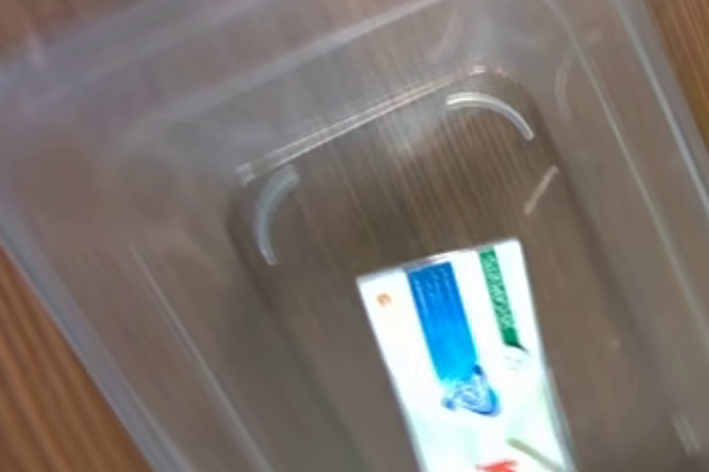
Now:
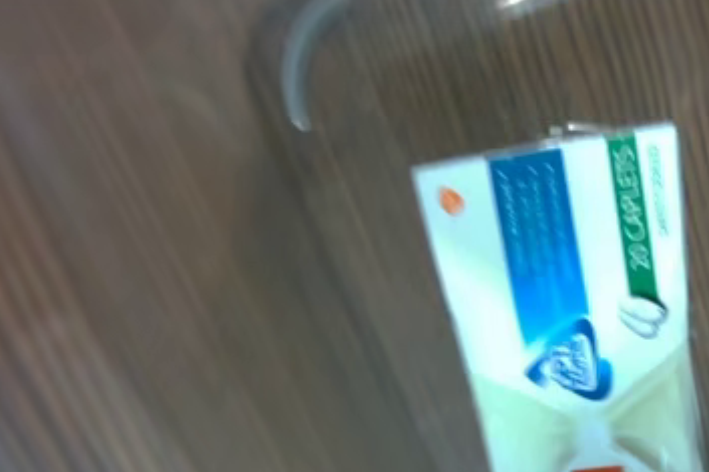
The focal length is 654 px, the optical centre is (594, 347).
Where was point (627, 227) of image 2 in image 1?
[497, 304]
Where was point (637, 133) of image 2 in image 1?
[496, 247]
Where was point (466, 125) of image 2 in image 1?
[384, 251]
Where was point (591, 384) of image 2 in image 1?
[487, 406]
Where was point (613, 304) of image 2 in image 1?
[494, 352]
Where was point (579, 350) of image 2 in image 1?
[477, 385]
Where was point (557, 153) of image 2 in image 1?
[448, 264]
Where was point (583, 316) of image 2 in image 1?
[475, 362]
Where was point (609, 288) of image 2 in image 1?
[490, 342]
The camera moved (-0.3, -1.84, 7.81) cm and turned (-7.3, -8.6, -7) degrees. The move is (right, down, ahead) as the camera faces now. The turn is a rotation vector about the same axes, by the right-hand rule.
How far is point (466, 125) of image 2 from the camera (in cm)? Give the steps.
Match in image 1: (384, 251)
Lens distortion: small
With the camera's turn undone = (384, 251) rotated by (7.3, 8.6, 7) degrees = (502, 150)
Disparity in x = 502 - 466 = 36 px
Pixels from centre = 502 - 594 = -92 px
Depth = (focal length × move right - pixels from centre × move ahead) / disparity = (654 × (-0.3) - (-92) × 7.81) / 36 = (-196.2 - (-718.52)) / 36 = 522.32 / 36 = 14.5 cm
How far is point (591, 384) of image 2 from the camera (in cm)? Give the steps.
Match in image 1: (487, 406)
Lens distortion: small
With the camera's turn undone = (487, 406) rotated by (7.3, 8.6, 7) degrees = (585, 315)
Disparity in y = 315 - 384 = -69 px
Pixels from centre = 315 - 347 = -32 px
Depth = (focal length × move down - pixels from centre × move ahead) / disparity = (654 × (-1.84) - (-32) × 7.81) / (-69) = (-1203.36 - (-249.92)) / (-69) = -953.44 / (-69) = 13.8 cm
